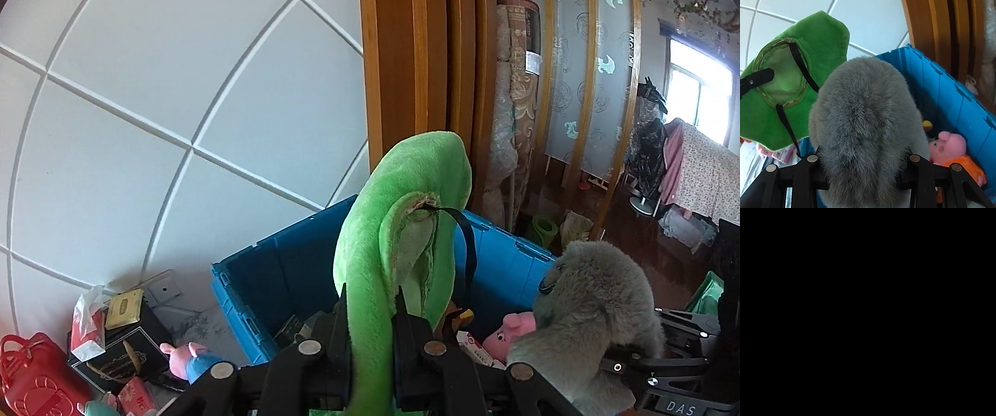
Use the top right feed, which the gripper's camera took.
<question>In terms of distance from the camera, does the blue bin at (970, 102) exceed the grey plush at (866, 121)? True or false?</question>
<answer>True</answer>
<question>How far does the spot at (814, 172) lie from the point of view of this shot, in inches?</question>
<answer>3.0</answer>
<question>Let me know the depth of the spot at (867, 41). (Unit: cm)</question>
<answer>71.2</answer>
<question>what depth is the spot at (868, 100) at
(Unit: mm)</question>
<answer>89</answer>
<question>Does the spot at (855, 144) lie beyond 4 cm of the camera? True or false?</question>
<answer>True</answer>
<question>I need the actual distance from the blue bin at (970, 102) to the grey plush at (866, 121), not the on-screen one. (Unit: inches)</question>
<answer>11.1</answer>
